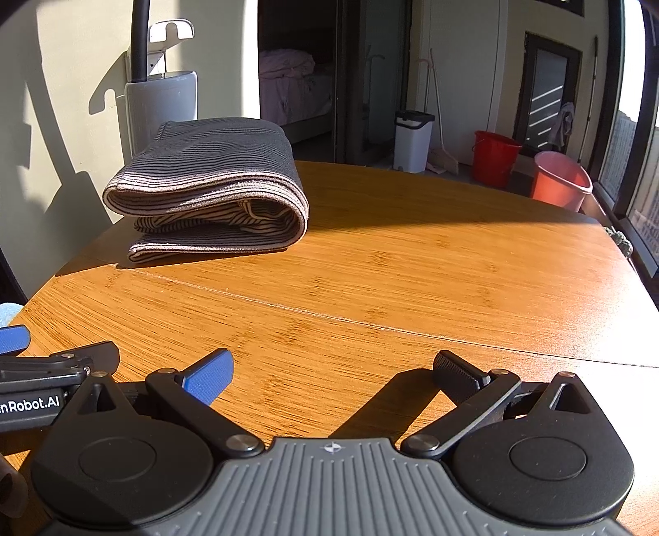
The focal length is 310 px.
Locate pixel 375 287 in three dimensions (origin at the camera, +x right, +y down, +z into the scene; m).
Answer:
(0.030, 0.005, 0.216)

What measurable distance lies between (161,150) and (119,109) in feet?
0.79

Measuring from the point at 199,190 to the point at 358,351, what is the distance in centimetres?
16.9

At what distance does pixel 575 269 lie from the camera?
9.07 inches

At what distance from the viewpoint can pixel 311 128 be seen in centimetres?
203.9

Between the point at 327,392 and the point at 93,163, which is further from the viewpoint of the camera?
the point at 93,163

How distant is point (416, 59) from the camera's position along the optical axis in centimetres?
169.9

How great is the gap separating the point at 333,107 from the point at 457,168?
93.8 cm

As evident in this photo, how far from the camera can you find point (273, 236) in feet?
0.82

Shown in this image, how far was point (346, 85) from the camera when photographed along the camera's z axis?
1.33 meters

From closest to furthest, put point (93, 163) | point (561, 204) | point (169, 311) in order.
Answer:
point (169, 311), point (93, 163), point (561, 204)

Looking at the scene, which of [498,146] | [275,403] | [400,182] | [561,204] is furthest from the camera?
[498,146]

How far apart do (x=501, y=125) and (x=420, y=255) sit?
2.17m

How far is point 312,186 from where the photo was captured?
1.125ft

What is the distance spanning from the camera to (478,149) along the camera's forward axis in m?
1.71

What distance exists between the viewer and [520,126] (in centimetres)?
168.7

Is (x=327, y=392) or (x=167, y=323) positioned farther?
(x=167, y=323)

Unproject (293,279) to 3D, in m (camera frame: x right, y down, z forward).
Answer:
(-0.029, 0.000, 0.222)

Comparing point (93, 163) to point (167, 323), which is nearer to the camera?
point (167, 323)

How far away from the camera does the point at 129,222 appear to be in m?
0.30

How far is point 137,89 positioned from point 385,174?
35.8 centimetres

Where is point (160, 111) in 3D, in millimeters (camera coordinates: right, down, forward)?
(-232, -226, 320)

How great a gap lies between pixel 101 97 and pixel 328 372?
2.131 feet
